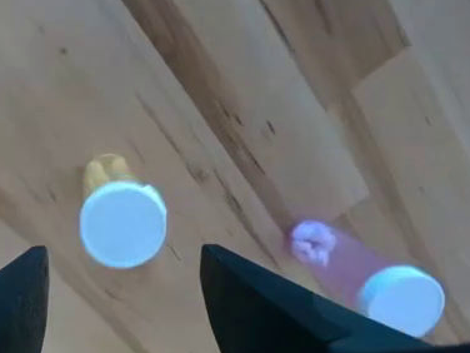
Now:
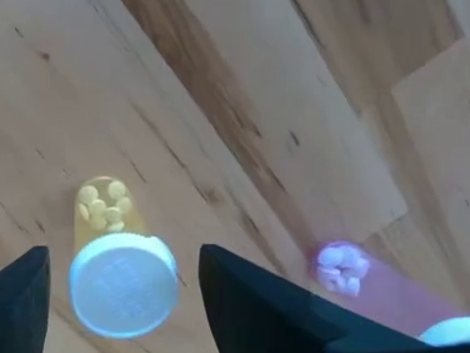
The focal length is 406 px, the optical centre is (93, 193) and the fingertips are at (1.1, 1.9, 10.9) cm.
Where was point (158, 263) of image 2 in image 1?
[153, 205]
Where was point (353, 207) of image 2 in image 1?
[322, 189]
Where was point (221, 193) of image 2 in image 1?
[209, 174]
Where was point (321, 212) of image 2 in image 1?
[296, 193]
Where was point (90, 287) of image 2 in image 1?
[94, 223]
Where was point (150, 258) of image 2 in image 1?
[143, 202]
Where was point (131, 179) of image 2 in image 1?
[132, 159]
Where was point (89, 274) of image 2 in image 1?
[96, 212]
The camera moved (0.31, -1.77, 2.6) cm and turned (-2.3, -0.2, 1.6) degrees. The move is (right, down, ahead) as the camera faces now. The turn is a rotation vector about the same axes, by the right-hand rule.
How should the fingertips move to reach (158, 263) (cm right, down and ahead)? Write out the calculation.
Same point in image 1: (153, 205)
Lens distortion: small
With the camera's turn undone = (153, 205) rotated by (2.3, 0.2, -1.6) degrees = (155, 187)
Disparity in y = 187 − 263 = -76 px
Pixels from centre = 187 − 193 = -6 px
Depth = (focal length × move down − pixels from centre × move ahead) ÷ disparity = (406 × (-1.77) − (-6) × 2.6) ÷ (-76) = (-718.62 − (-15.6)) ÷ (-76) = -703.02 ÷ (-76) = 9.3 cm
Right of the camera = (x − centre x) × depth ÷ focal length = (158 − 93) × 9.3 ÷ 406 = 1.5 cm
Down from the camera = (y − centre y) × depth ÷ focal length = (263 − 193) × 9.3 ÷ 406 = 1.6 cm
From the fingertips = (right, down, depth) − fingertips = (1.5, 1.6, 9.3) − (1.1, 1.9, 10.9) = (0.4, -0.3, -1.6) cm
If I closed now, would that point be between the fingertips? yes
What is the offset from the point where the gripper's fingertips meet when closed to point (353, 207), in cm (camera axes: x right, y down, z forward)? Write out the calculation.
Same point in image 1: (322, 189)
Lens distortion: small
With the camera's turn undone = (322, 189) rotated by (2.3, 0.2, -1.6) degrees = (324, 166)
Disparity in y = 166 − 207 = -41 px
Pixels from centre = 166 − 193 = -27 px
Depth = (focal length × move down − pixels from centre × move ahead) ÷ disparity = (406 × (-1.77) − (-27) × 2.6) ÷ (-41) = (-718.62 − (-70.2)) ÷ (-41) = -648.42 ÷ (-41) = 15.8 cm
Right of the camera = (x − centre x) × depth ÷ focal length = (353 − 93) × 15.8 ÷ 406 = 10.1 cm
Down from the camera = (y − centre y) × depth ÷ focal length = (207 − 193) × 15.8 ÷ 406 = 0.5 cm
From the fingertips = (right, down, depth) − fingertips = (10.1, 0.5, 15.8) − (1.1, 1.9, 10.9) = (9.0, -1.4, 4.9) cm
If I closed now, would that point be between the fingertips? no
